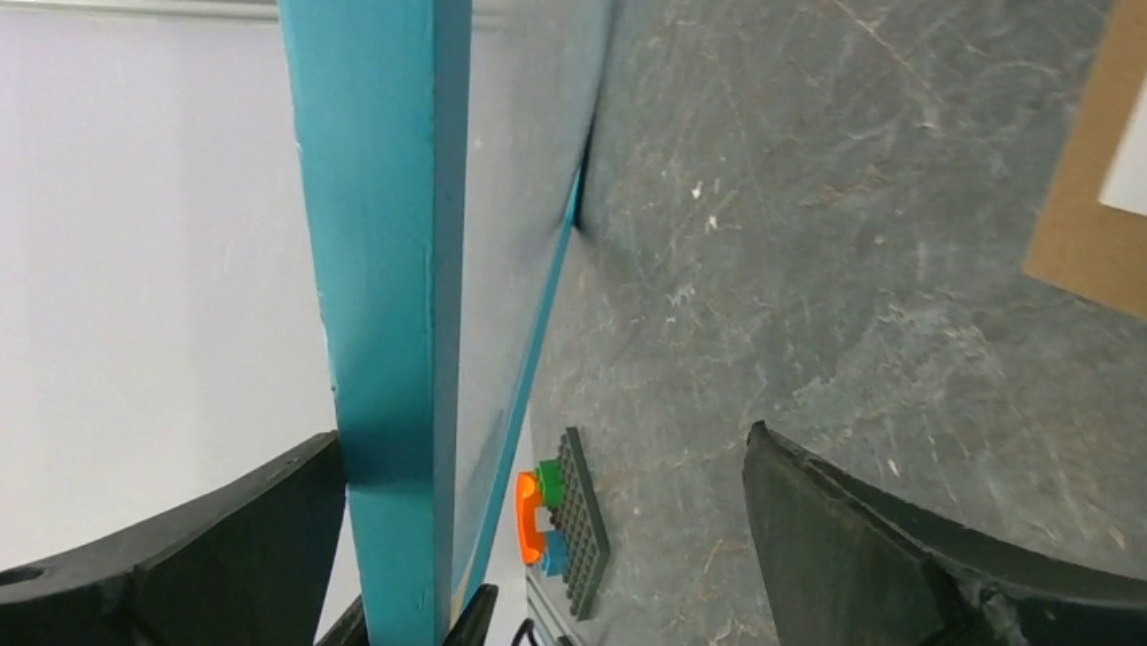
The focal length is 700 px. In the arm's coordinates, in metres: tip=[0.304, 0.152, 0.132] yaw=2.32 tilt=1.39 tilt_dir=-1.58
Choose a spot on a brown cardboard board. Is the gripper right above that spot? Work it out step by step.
Brown cardboard board: pixel (1144, 265)
Going straight down, the gripper lands at: (544, 443)
Error right in the image ≈ 0.031 m
Error up in the image ≈ 0.038 m
Image right, in the arm's axes = (cos(yaw), sin(yaw)) = (cos(2.32), sin(2.32)) = (-0.681, 0.732)
Image up, in the arm's axes = (-sin(yaw), cos(yaw)) = (-0.732, -0.681)
Move = error right × image right + error up × image up = 0.031 × (-0.681, 0.732) + 0.038 × (-0.732, -0.681) = (-0.049, -0.003) m
Goal = tip + move = (0.304, 0.152) + (-0.049, -0.003) = (0.255, 0.149) m
Length of the move = √((-0.049)² + (-0.003)²) = 0.049 m
Lined up (within 0.02 m)? 0.049 ≥ 0.02, so no
